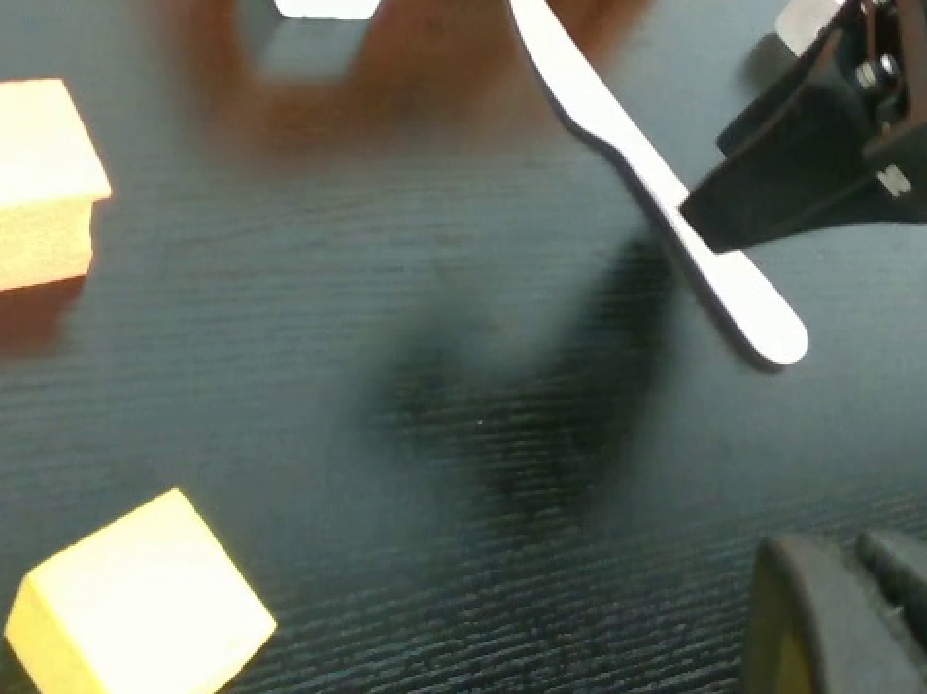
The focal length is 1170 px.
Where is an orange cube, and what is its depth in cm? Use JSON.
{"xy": [6, 179], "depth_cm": 27.9}
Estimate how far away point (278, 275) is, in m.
0.341
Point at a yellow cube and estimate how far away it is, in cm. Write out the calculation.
Pixel: (140, 619)
Opposite edges: (39, 689), (227, 557)
Apparent size = sqrt((227 - 39)**2 + (689 - 557)**2) = 230 px
True size ~ 4.8 cm
Depth = focal length * true size / apparent size = 1170 * 4.8 / 230 = 24.4 cm
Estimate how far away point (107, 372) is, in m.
0.302
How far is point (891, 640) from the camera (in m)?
0.089
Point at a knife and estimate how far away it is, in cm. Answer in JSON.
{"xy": [766, 321], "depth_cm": 40.4}
